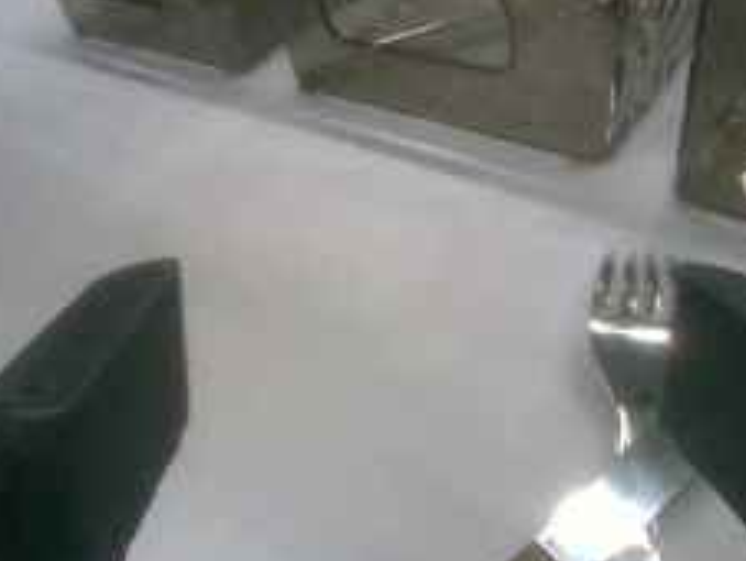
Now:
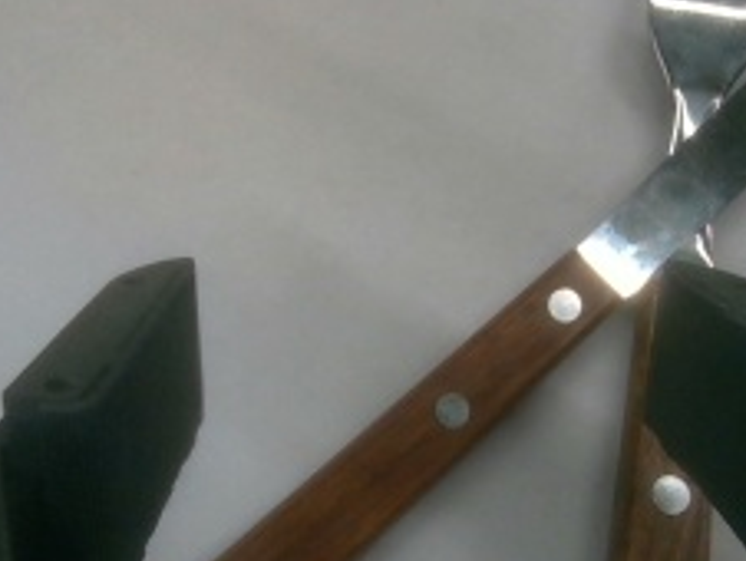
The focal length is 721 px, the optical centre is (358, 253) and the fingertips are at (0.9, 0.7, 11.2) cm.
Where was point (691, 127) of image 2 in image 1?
[632, 436]
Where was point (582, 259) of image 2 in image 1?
[542, 547]
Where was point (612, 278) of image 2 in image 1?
out of view
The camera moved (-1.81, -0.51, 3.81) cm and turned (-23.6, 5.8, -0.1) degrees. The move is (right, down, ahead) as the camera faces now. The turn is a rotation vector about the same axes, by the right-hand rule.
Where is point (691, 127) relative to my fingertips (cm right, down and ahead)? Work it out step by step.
Same point in image 1: (632, 436)
Lens distortion: small
Without the rotation = (632, 436) rotated by (23.6, -5.8, 0.1) degrees = (547, 133)
Shift in x = 547 − 691 = -144 px
Pixels from centre = 547 − 358 = 189 px
Depth = (focal length × move right − pixels from centre × move ahead) / shift = (721 × (-1.81) − 189 × 3.81) / (-144) = (-1305.01 − 720.09) / (-144) = -2025.1 / (-144) = 14.1 cm
Right of the camera = (x − centre x) × depth / focal length = (691 − 358) × 14.1 / 721 = 6.5 cm
Down from the camera = (y − centre y) × depth / focal length = (127 − 253) × 14.1 / 721 = -2.5 cm
From the fingertips = (right, down, depth) − fingertips = (6.5, -2.5, 14.1) − (0.9, 0.7, 11.2) = (5.6, -3.2, 2.9) cm
Between the fingers? no
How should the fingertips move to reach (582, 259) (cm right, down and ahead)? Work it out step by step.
Same point in image 1: (542, 547)
Lens distortion: small
Without the rotation = (542, 547) rotated by (23.6, -5.8, 0.1) degrees = (454, 233)
Shift in x = 454 − 582 = -128 px
Pixels from centre = 454 − 358 = 96 px
Depth = (focal length × move right − pixels from centre × move ahead) / shift = (721 × (-1.81) − 96 × 3.81) / (-128) = (-1305.01 − 365.76) / (-128) = -1670.77 / (-128) = 13.1 cm
Right of the camera = (x − centre x) × depth / focal length = (582 − 358) × 13.1 / 721 = 4.1 cm
Down from the camera = (y − centre y) × depth / focal length = (259 − 253) × 13.1 / 721 = 0.1 cm
From the fingertips = (right, down, depth) − fingertips = (4.1, 0.1, 13.1) − (0.9, 0.7, 11.2) = (3.2, -0.6, 1.9) cm
Between the fingers? no
